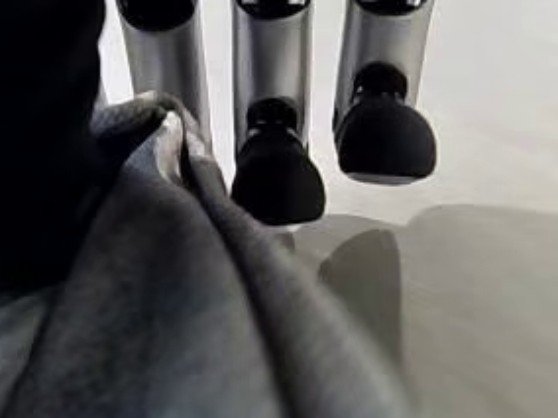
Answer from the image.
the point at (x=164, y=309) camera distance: 3 inches.
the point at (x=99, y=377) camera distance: 3 inches.
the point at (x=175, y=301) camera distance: 3 inches.
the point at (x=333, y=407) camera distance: 3 inches.
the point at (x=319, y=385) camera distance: 3 inches.
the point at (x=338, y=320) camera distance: 3 inches.
